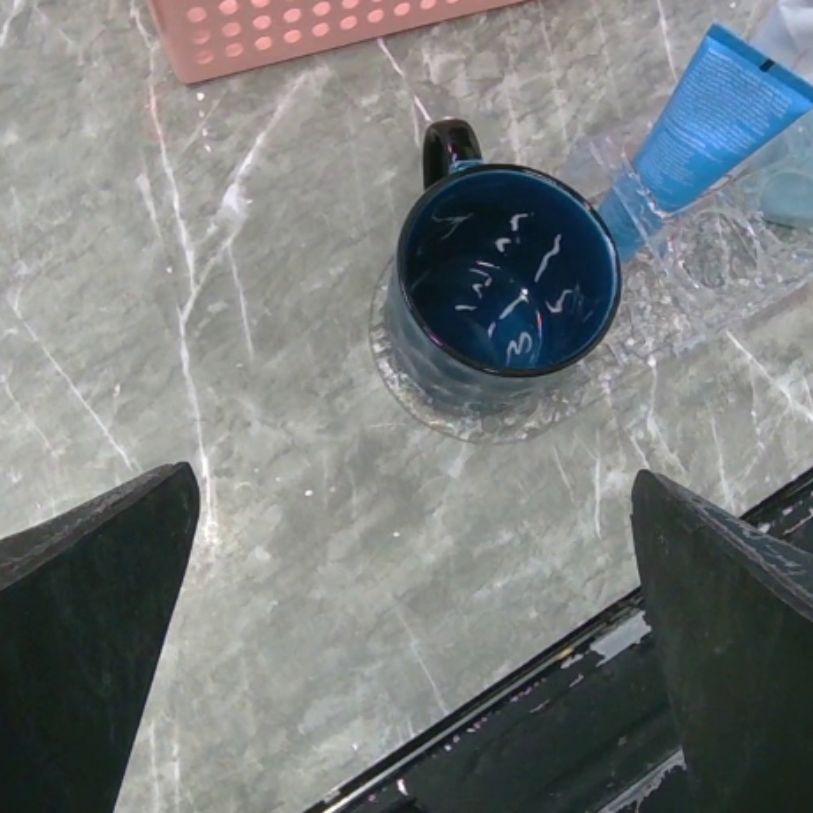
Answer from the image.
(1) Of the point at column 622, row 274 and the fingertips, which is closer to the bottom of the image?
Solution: The fingertips.
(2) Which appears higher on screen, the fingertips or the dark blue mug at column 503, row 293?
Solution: The dark blue mug at column 503, row 293.
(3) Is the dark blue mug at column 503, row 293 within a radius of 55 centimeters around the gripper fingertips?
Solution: Yes.
